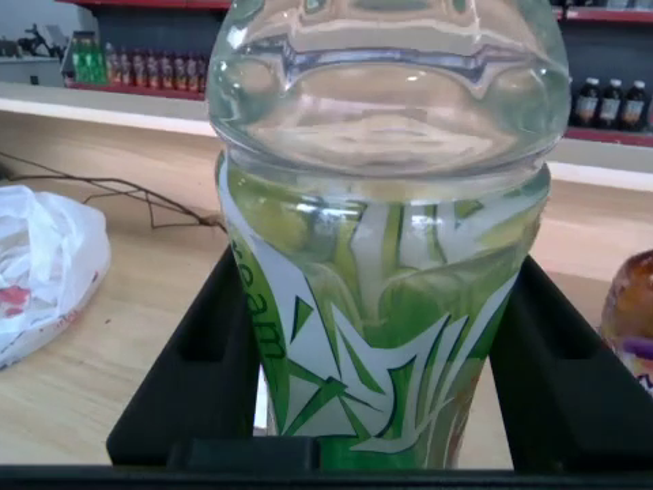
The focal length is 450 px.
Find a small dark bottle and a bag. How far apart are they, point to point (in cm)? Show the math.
Small dark bottle: at (634, 100), depth ≈ 157.1 cm
Bag: at (6, 244), depth ≈ 57.8 cm
Gap in the image plane ≈ 157.2 cm
Depth gap = 157.1 - 57.8 = 99.3 cm
Distance = sqrt(gap in the image plane^2 + depth gap^2) = sqrt(157.2^2 + 99.3^2) = 185.9 cm
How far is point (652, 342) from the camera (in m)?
0.24
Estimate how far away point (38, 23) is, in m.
2.42
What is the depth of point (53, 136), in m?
0.81
